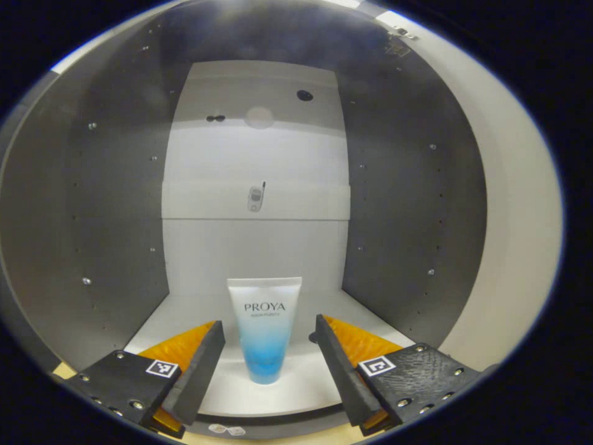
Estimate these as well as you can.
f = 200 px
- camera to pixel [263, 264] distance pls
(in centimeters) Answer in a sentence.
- Measured from the camera, pixel [263, 264] is 37.7 cm away.
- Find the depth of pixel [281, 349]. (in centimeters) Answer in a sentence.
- Pixel [281, 349] is at a depth of 14.0 cm.
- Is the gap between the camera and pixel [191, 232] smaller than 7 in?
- nope
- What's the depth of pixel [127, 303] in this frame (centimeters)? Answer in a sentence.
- The distance between the lens and pixel [127, 303] is 17.1 cm.
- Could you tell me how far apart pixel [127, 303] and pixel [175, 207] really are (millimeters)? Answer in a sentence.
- Between pixel [127, 303] and pixel [175, 207], the distance is 221 mm.
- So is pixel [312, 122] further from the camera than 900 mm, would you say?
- nope
